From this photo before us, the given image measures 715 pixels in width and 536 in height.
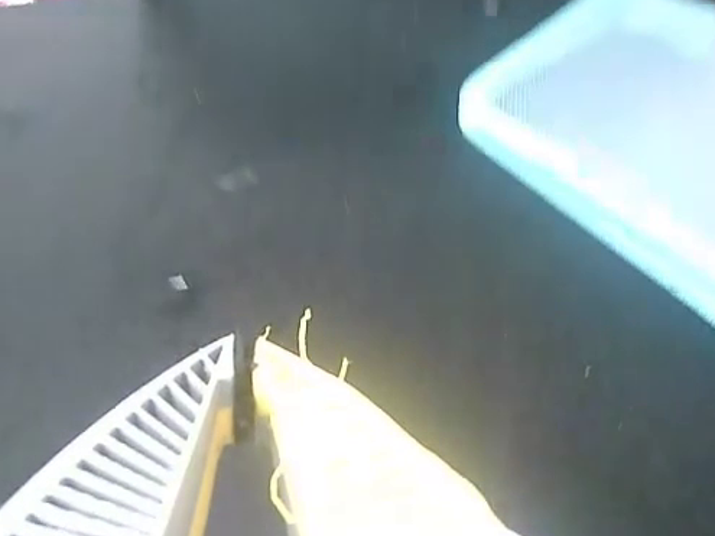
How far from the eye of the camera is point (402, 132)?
374 mm

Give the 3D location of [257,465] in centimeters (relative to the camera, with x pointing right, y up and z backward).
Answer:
(-3.9, -7.8, -25.7)

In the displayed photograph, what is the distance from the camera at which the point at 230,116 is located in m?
0.414

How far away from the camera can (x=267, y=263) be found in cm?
32.8

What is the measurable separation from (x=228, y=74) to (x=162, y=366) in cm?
23.2

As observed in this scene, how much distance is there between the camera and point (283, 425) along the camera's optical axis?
99 millimetres

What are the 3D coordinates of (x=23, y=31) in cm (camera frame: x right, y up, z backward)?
(-29.0, 20.6, -55.3)

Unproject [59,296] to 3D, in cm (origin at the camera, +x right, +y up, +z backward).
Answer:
(-15.7, -1.5, -33.8)

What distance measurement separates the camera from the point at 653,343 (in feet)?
0.867

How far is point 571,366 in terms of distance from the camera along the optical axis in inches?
10.36

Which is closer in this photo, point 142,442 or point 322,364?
point 142,442

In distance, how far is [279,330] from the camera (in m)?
0.300

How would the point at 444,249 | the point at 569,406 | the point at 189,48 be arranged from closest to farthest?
the point at 569,406, the point at 444,249, the point at 189,48

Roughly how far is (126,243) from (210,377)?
26.4cm

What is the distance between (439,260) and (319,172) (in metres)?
0.095

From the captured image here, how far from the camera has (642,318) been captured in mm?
273

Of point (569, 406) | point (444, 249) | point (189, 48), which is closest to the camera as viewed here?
point (569, 406)

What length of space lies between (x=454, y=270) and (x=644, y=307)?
3.08 inches

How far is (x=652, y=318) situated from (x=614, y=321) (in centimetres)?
1.4

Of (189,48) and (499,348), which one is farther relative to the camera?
(189,48)

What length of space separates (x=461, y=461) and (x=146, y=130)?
29.7 centimetres

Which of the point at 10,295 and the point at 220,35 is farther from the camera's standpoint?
the point at 220,35

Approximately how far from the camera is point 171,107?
434 mm
